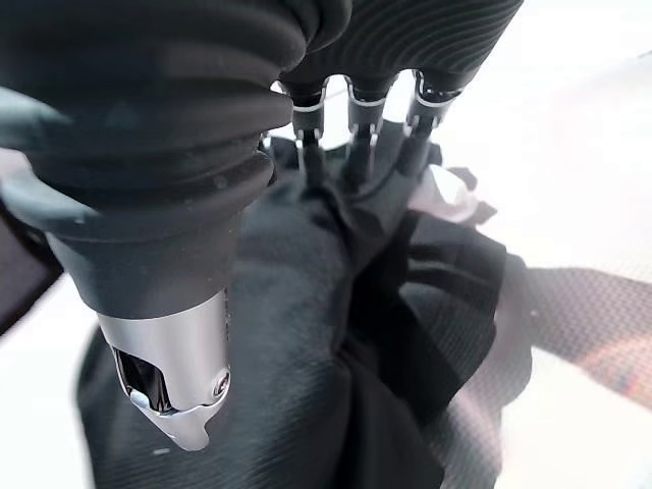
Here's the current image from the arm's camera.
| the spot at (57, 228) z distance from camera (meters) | 0.053 |
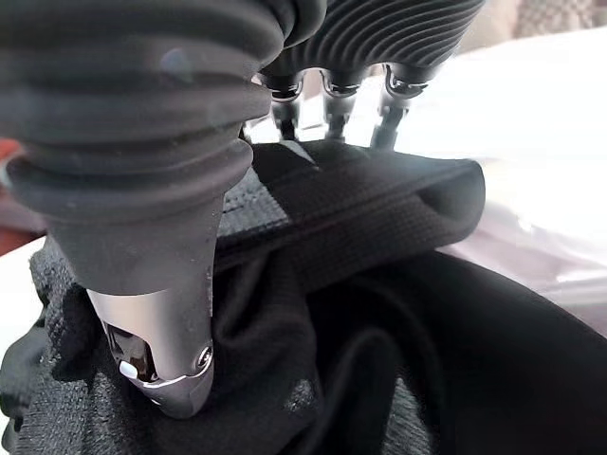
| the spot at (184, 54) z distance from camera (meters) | 0.046 |
